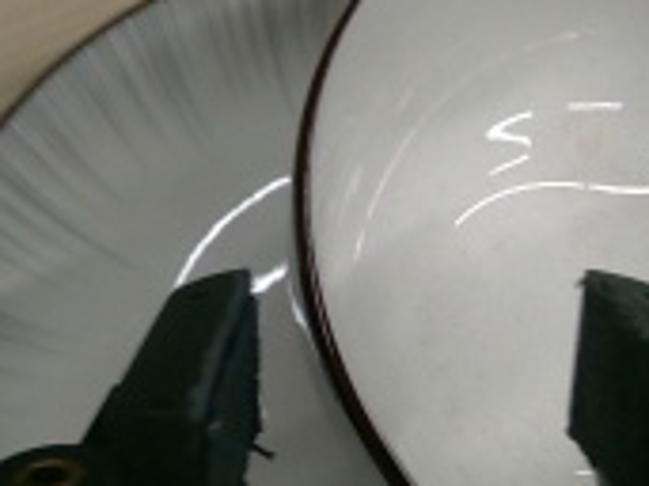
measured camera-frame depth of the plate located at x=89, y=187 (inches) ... 6.0
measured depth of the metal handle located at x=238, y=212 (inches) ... not in the image
